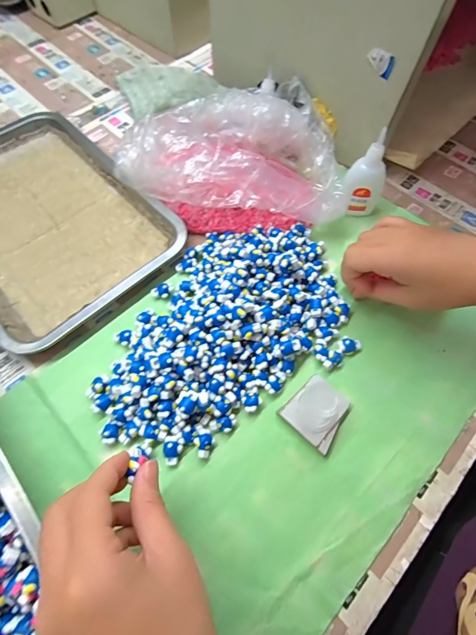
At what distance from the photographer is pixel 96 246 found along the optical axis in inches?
14.27

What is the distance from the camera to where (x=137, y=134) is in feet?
1.071

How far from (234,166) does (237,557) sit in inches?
13.09

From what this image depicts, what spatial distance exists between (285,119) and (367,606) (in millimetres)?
427

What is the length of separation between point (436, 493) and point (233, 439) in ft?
0.543

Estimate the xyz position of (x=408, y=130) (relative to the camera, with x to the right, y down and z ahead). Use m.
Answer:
(0.227, -0.248, 0.433)

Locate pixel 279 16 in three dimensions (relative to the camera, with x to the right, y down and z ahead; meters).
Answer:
(0.055, -0.398, 0.431)

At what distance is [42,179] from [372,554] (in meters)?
0.518

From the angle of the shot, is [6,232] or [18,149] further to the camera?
[18,149]

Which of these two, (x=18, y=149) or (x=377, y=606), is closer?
(x=377, y=606)

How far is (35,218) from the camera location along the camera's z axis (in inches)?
14.96

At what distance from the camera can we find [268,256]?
31.0cm

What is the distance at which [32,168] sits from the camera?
16.44 inches

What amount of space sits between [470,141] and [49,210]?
1.800 ft

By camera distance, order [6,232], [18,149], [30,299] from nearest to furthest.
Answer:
[30,299] < [6,232] < [18,149]

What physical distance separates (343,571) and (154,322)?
9.85 inches

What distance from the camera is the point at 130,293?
0.342m

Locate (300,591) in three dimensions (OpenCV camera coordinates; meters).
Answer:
(0.044, 0.193, 0.230)

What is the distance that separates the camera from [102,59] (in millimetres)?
529

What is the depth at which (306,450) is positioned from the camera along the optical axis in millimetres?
271

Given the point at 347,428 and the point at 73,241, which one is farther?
the point at 73,241

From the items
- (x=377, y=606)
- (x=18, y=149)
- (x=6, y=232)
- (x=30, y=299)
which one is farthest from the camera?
(x=18, y=149)

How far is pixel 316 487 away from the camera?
0.258 meters
